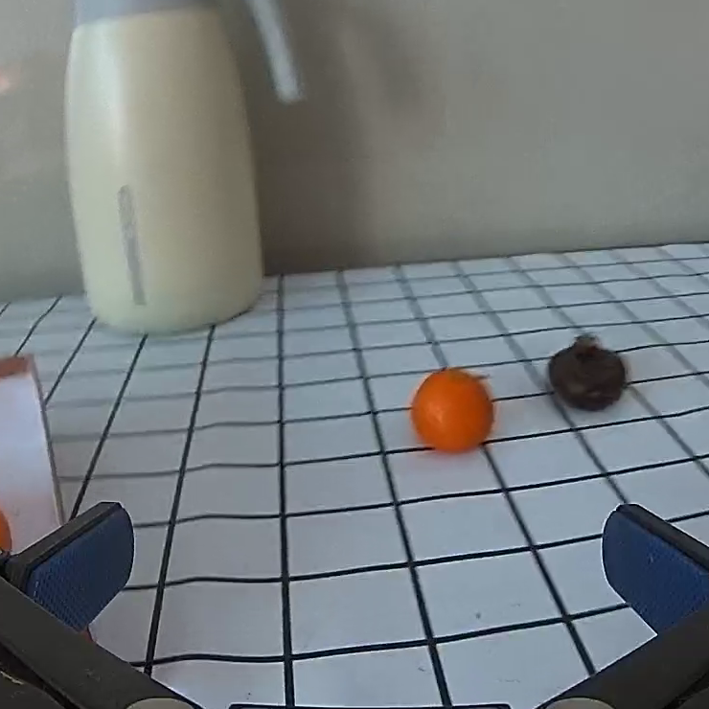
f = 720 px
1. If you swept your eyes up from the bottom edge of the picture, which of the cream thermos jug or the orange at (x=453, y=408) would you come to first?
the orange
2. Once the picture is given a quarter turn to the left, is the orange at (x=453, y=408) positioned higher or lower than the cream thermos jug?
higher
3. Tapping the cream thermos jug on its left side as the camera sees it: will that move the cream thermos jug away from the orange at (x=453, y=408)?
no
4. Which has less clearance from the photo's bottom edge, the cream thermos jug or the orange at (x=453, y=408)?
the orange
